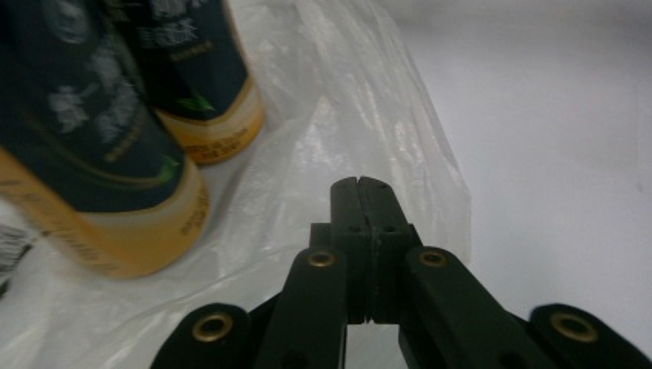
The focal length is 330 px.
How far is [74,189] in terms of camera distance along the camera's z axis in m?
0.10

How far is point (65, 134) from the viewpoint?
0.281ft

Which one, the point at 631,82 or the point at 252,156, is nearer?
the point at 252,156

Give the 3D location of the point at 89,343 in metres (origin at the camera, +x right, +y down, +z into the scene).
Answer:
(-0.078, 0.052, 0.109)

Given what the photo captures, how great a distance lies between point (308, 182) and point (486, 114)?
116 mm

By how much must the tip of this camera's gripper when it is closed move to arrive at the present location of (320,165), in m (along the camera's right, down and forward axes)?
(-0.012, -0.018, 0.059)

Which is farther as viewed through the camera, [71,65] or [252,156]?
[252,156]

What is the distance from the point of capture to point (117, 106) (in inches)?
3.79

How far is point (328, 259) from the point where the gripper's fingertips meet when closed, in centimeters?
4.2

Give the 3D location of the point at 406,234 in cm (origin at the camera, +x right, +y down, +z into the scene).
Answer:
(1.9, 1.2, 8.0)

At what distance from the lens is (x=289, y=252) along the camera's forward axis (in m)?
0.14

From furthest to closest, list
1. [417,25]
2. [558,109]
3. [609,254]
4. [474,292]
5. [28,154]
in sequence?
[417,25]
[558,109]
[609,254]
[28,154]
[474,292]

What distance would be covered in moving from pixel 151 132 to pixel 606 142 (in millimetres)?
230

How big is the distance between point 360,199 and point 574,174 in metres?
0.14

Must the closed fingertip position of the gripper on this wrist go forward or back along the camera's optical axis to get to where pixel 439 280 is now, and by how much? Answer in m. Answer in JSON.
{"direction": "back", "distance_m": 0.048}

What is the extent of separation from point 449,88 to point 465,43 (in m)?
0.05

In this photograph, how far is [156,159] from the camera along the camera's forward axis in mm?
115

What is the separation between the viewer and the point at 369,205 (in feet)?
0.30

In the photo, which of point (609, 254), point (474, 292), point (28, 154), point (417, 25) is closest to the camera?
point (474, 292)

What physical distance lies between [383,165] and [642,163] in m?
0.14

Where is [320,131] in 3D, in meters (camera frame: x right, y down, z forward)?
(-0.003, -0.029, 0.184)

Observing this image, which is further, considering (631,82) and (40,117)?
(631,82)

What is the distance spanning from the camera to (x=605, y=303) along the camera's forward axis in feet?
0.45

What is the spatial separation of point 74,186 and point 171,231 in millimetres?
41

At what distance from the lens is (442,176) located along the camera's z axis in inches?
6.69

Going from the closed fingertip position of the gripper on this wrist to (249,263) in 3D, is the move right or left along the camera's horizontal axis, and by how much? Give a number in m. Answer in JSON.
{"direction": "left", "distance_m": 0.040}

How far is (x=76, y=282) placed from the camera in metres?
0.13
